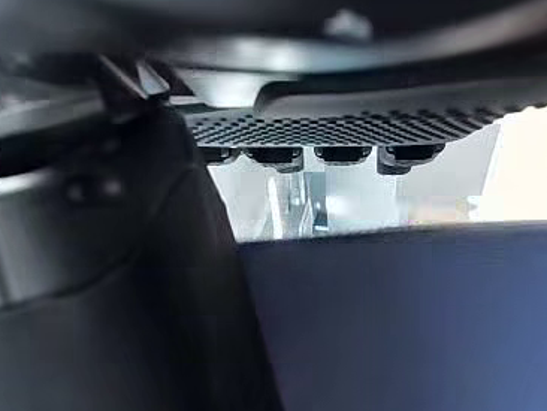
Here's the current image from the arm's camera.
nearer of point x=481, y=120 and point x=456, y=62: point x=456, y=62
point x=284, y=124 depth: 8.8cm
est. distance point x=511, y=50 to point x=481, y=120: 2.4cm
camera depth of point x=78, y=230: 5.1cm
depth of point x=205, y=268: 6.3cm
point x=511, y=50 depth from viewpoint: 6.2cm
